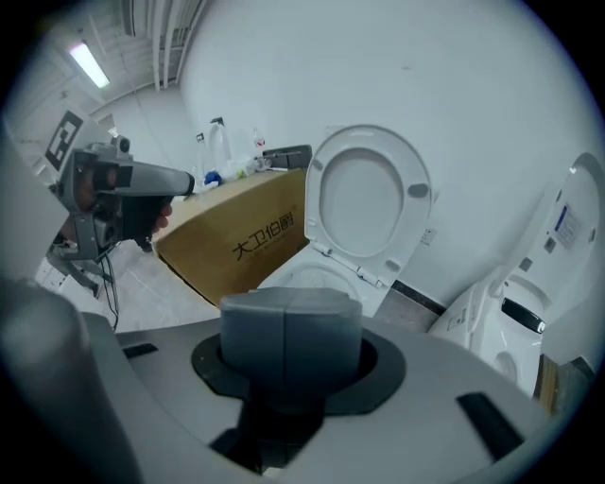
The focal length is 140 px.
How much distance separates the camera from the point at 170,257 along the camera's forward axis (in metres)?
0.38

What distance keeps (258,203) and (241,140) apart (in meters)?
1.01

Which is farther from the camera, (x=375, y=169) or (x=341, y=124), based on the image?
(x=341, y=124)

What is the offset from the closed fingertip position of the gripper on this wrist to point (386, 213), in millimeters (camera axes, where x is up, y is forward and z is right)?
(119, 207, 209)

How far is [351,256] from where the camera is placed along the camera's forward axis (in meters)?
0.46

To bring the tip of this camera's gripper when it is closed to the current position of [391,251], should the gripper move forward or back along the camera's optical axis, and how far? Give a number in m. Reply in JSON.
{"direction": "forward", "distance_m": 0.224}

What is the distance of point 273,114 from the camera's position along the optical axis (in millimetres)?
709

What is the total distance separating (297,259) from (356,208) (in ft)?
1.01

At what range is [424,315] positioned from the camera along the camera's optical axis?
64.2 centimetres

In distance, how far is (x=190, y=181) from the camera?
0.12m

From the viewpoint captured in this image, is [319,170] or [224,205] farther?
[224,205]

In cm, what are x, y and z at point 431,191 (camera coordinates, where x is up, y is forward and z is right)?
(9.5, 21.2, 24.9)

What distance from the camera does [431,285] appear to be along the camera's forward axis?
580 millimetres

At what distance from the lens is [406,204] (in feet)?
0.85

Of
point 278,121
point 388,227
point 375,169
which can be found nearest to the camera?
point 375,169

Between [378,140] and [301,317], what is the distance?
1.125 feet

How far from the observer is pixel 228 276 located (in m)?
0.59

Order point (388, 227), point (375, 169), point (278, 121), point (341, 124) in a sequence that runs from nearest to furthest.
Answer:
point (375, 169), point (388, 227), point (341, 124), point (278, 121)

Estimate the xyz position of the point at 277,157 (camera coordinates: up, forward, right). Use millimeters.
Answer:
(384, 599, -117)

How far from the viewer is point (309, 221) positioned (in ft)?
1.70

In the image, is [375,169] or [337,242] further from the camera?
[337,242]

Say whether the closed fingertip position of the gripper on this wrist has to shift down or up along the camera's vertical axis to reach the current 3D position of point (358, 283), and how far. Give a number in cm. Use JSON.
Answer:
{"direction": "down", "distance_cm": 9.4}

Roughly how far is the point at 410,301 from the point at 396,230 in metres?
0.74

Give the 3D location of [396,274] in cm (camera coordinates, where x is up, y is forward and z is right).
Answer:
(-9.4, 34.3, 25.6)

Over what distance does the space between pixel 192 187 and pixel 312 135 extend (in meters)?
0.72

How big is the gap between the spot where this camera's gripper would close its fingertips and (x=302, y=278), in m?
0.49

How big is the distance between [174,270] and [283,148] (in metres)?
0.70
